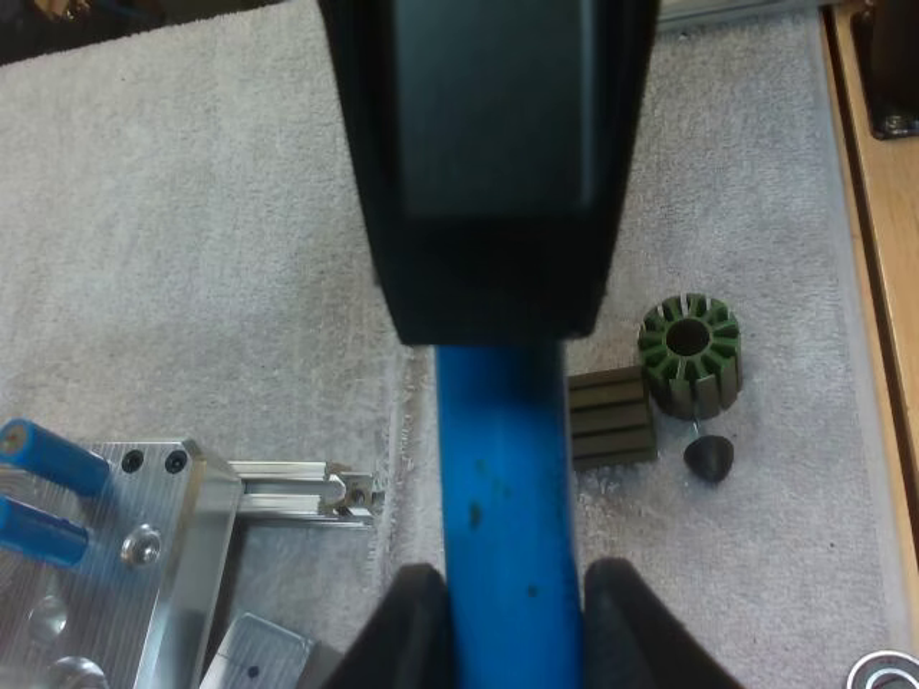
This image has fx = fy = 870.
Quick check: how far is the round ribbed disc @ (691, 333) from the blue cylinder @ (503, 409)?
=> Close to 10.7 inches.
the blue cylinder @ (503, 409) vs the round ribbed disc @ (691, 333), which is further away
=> the round ribbed disc
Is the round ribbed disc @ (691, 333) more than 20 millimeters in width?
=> yep
